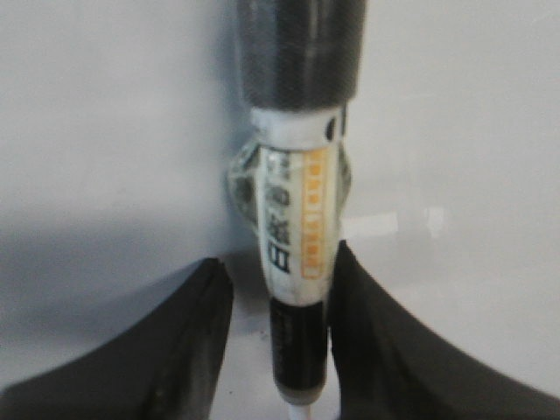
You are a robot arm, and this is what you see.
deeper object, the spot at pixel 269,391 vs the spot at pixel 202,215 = The spot at pixel 269,391.
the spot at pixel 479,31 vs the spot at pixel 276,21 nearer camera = The spot at pixel 276,21.
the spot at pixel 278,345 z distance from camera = 106 mm.
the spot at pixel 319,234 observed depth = 89 mm.
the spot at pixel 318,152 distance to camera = 81 mm.
